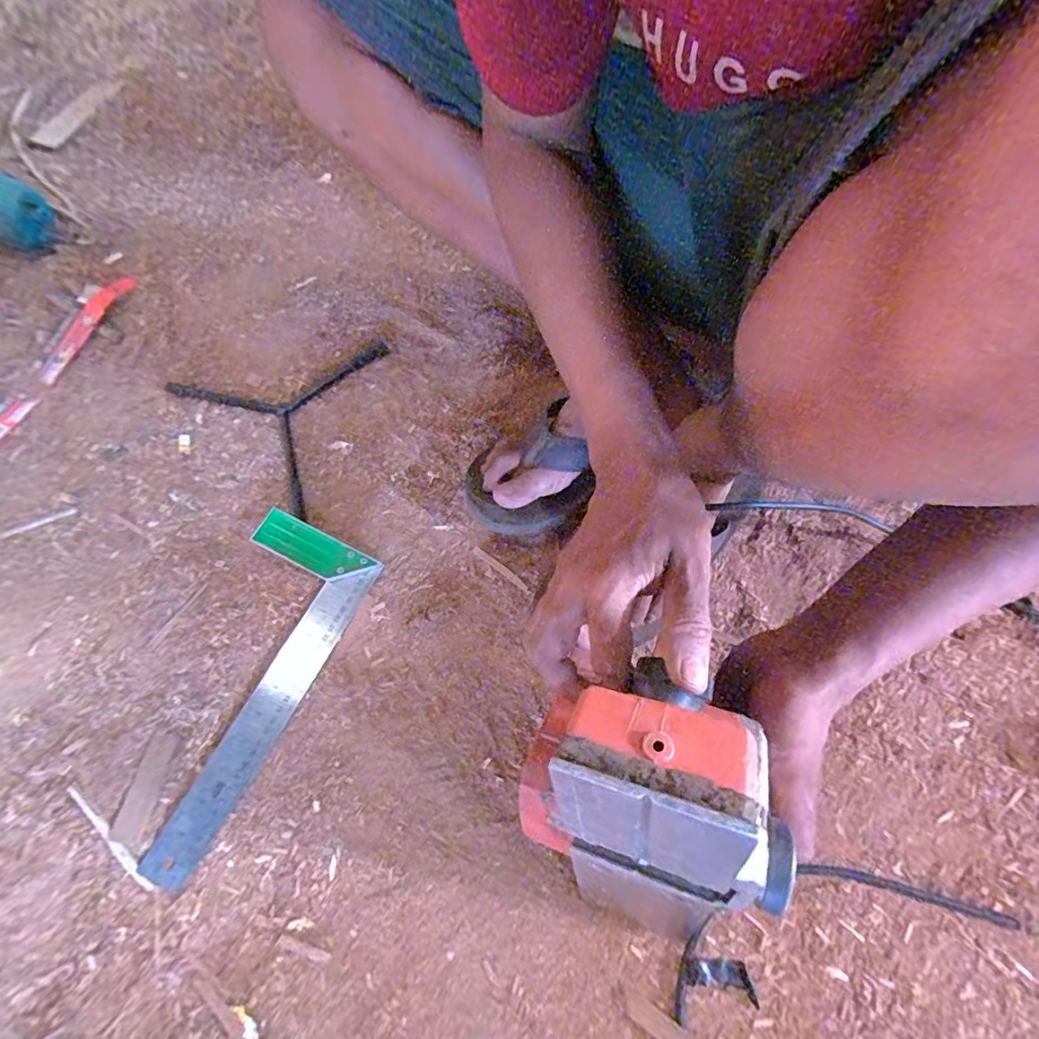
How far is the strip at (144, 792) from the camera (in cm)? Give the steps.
Edge pixels: (168, 731), (123, 847)
Physical span ~ 10.3 cm
Apparent span = sqrt((168 - 123)**2 + (847 - 731)**2) = 124 px
Focal length ~ 510 px
Distance = focal length * physical span / apparent span = 510 * 10.3 / 124 = 42.4 cm
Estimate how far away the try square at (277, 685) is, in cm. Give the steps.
Edge pixels: (338, 540), (137, 873)
Physical span ~ 34.2 cm
Apparent span = sqrt((338 - 137)**2 + (873 - 540)**2) = 389 px
Distance = focal length * physical span / apparent span = 510 * 34.2 / 389 = 44.8 cm
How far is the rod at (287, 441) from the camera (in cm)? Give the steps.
Edge pixels: (164, 387), (388, 347)
Physical span ~ 26.1 cm
Apparent span = sqrt((388 - 164)**2 + (387 - 347)**2) = 228 px
Distance = focal length * physical span / apparent span = 510 * 26.1 / 228 = 58.4 cm
